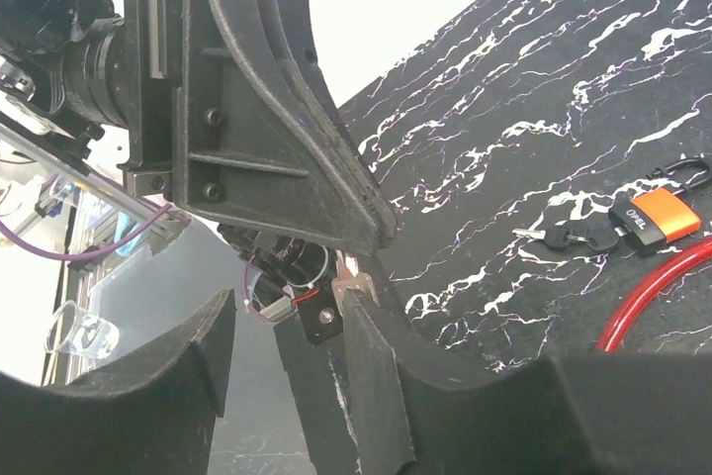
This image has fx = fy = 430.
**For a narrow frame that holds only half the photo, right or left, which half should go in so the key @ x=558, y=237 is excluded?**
left

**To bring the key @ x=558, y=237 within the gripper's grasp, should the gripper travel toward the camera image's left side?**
no

